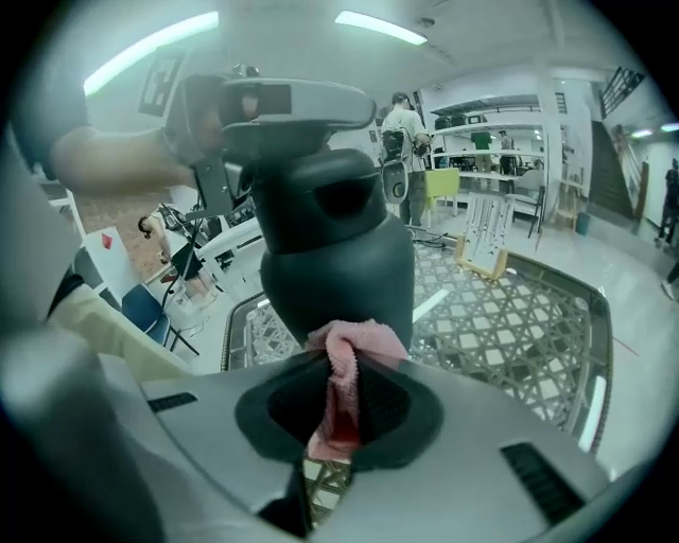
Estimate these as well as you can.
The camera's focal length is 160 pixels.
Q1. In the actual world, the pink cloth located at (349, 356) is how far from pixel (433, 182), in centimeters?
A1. 228.0 centimeters

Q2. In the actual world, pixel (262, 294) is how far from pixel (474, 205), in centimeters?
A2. 52.9 centimeters

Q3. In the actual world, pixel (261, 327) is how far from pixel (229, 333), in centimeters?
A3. 7.9 centimeters

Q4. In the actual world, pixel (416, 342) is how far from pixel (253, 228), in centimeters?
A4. 91.0 centimeters

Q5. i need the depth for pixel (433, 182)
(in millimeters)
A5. 1685 millimeters

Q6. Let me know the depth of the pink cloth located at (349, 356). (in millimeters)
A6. 81 millimeters

